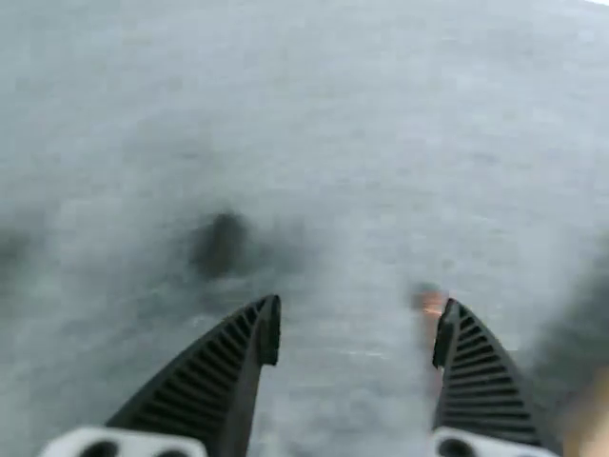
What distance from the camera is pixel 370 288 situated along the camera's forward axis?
0.225 m

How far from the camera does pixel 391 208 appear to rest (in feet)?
0.806

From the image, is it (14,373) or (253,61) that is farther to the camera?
(253,61)

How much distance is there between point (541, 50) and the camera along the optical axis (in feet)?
0.965

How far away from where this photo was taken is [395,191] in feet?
0.820

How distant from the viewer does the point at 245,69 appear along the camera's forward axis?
0.294 metres

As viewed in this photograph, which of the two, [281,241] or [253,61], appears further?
[253,61]

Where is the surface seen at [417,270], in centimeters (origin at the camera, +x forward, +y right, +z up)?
(22.9, 5.4, -2.2)

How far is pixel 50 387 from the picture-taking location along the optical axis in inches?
8.16

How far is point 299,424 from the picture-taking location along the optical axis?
198mm

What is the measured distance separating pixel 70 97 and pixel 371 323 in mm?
244

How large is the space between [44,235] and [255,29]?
0.195 m

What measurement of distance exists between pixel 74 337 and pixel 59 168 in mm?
108

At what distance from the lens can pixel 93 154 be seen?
0.871ft

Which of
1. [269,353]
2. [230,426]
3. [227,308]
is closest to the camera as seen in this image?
[230,426]

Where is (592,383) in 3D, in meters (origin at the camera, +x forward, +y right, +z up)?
(0.199, 0.128, -0.072)

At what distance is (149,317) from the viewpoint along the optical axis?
0.221 m

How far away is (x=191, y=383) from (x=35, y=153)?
24.5 cm

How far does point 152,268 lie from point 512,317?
7.45 inches

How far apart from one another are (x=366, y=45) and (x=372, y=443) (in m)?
0.249

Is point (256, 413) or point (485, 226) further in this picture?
point (485, 226)

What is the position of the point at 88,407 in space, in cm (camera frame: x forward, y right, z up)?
(20.3, -10.7, -8.4)

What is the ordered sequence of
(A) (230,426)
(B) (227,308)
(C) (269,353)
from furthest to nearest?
1. (B) (227,308)
2. (C) (269,353)
3. (A) (230,426)
